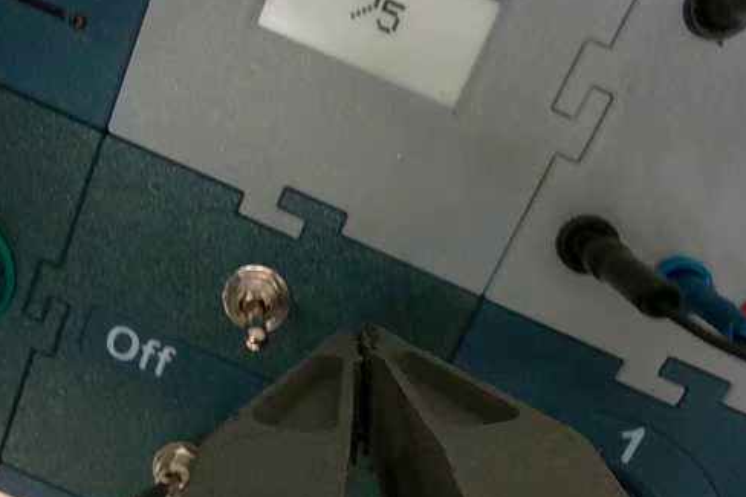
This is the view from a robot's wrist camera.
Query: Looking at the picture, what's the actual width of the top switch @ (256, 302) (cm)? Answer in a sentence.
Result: Measured across, the top switch @ (256, 302) comes to 1.8 cm.
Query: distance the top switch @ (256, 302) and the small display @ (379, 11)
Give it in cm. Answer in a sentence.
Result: The straight-line distance between the top switch @ (256, 302) and the small display @ (379, 11) is 7.3 cm.
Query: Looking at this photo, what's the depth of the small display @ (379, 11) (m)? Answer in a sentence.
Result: The small display @ (379, 11) sits 0.144 m from the camera.
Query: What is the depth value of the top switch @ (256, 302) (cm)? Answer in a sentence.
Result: From the viewpoint of this photo, the top switch @ (256, 302) is 15.8 cm away.
